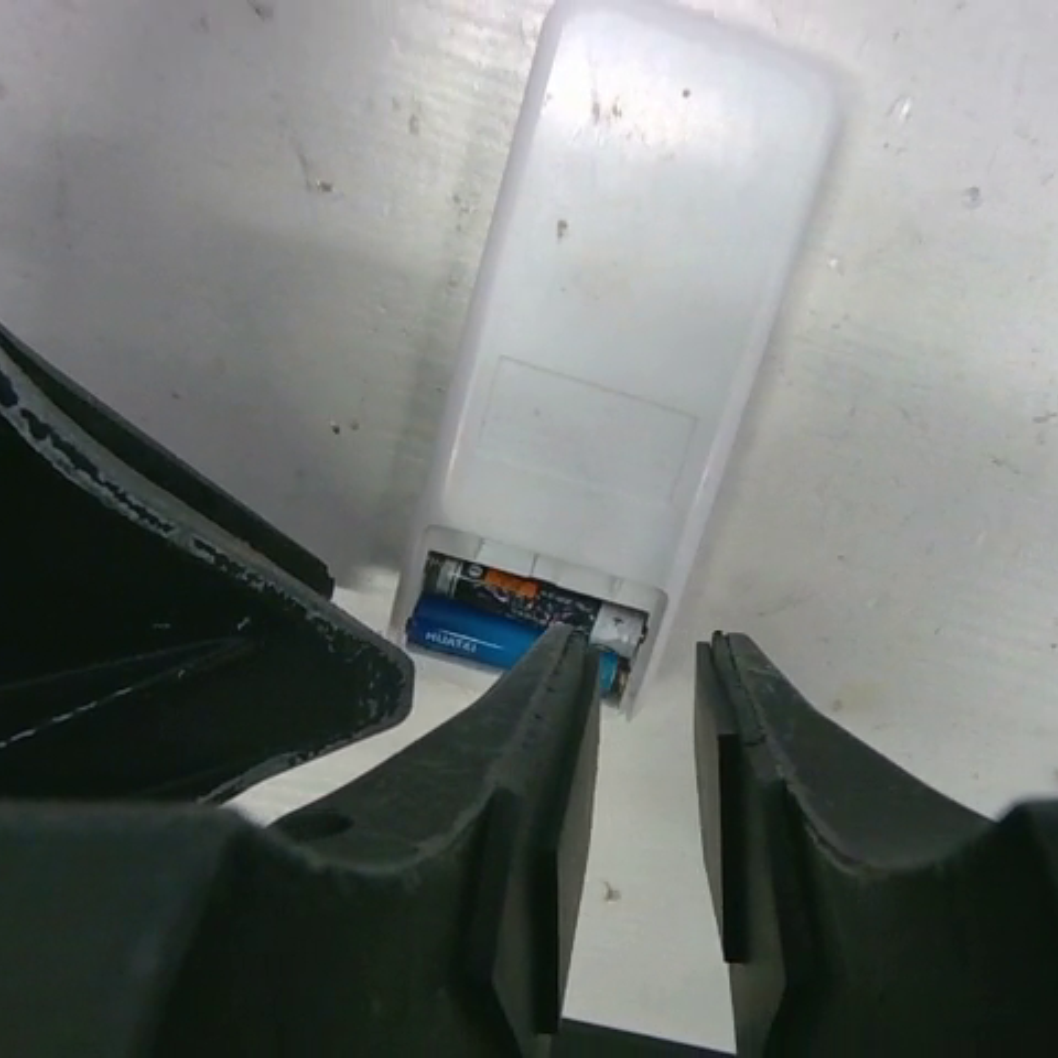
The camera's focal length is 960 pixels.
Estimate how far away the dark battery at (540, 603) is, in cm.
19.0
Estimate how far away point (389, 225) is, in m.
0.184
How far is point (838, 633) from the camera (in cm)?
20.9
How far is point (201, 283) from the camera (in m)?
0.185
